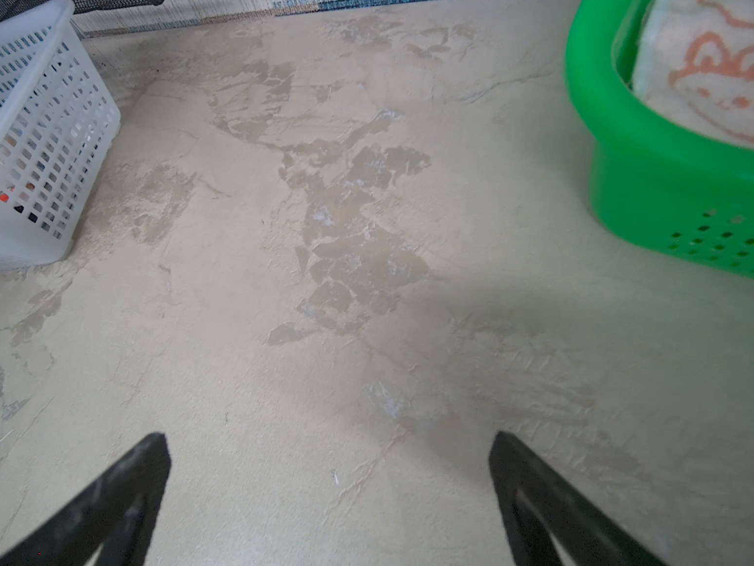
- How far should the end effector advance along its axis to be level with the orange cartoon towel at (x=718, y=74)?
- About 4.7 in along the axis.
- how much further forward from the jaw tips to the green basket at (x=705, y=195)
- 1.6 in ahead.
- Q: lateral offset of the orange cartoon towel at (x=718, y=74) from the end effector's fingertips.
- Maybe 7.6 in right.
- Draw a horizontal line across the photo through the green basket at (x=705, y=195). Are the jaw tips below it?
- Yes.
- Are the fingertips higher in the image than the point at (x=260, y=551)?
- Yes.
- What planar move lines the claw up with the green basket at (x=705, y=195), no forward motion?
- Just 4.7 in right and 2.4 in up.
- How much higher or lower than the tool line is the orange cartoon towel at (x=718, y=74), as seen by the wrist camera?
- You need 3.7 in up.
